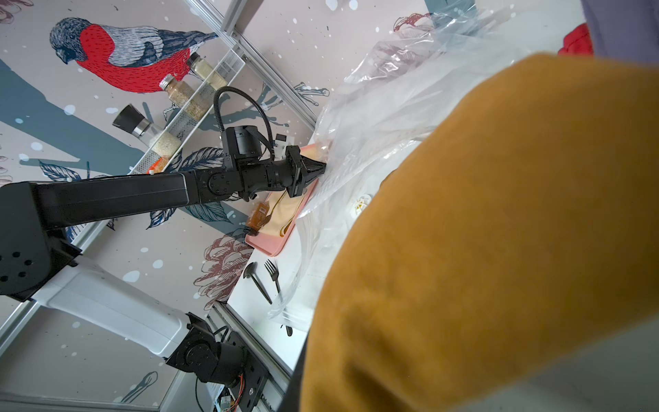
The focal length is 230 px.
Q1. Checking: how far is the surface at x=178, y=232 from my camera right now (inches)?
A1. 27.4in.

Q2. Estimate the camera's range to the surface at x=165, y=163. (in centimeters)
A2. 59.0cm.

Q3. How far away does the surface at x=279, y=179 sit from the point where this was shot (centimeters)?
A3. 50.0cm.

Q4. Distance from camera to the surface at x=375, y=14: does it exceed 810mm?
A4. No.

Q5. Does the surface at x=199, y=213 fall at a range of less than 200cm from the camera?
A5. Yes.

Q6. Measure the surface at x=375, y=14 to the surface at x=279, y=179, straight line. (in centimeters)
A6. 47.3cm.

